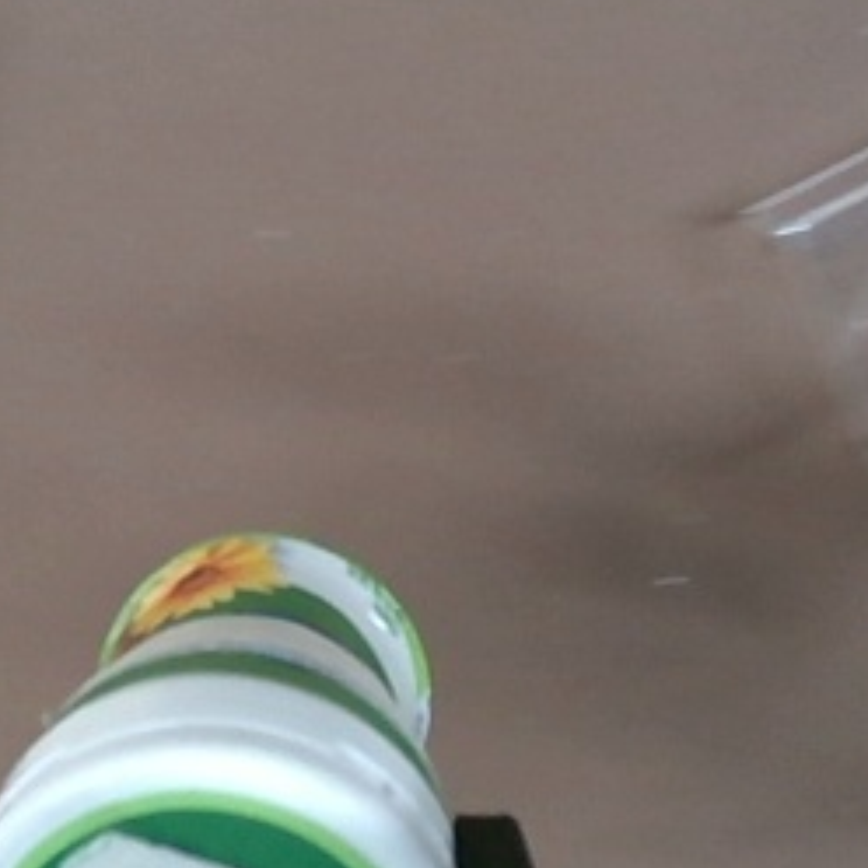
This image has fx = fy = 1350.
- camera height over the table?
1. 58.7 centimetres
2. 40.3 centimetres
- 2
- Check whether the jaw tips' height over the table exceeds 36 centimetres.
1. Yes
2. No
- 2
